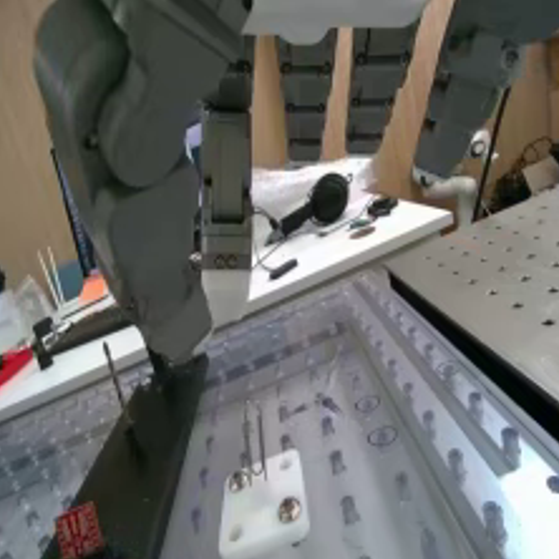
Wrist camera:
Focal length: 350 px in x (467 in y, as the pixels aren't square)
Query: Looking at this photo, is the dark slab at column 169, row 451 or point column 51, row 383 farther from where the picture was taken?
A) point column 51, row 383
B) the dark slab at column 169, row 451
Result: A
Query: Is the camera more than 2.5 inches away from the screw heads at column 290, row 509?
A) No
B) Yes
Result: B
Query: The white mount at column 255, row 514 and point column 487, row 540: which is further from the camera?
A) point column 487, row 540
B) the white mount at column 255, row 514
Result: B
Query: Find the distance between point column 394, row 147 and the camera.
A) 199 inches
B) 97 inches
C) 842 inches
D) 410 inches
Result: B
